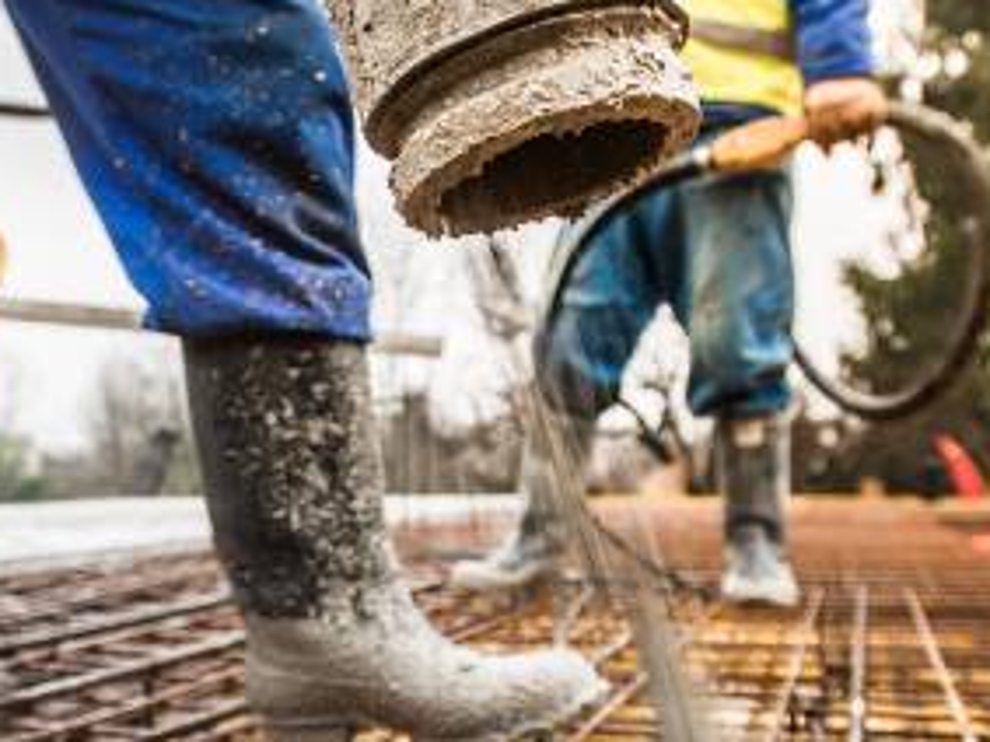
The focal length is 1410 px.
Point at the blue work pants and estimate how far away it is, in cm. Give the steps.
Pixel: (687, 278)
Edge pixels: (540, 383), (788, 232)
Size in the image = √((788 - 540)² + (383 - 232)²) = 290 px
Physical size ≈ 48.6 cm
Distance = focal length × physical size / size in the image = 1410 × 48.6 / 290 = 236.3 cm
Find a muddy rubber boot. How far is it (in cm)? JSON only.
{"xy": [341, 565], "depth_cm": 120.1}
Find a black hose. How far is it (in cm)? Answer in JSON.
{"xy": [970, 292], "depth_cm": 237.7}
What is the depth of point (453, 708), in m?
1.200
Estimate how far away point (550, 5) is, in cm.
82.9
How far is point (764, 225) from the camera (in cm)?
228.8
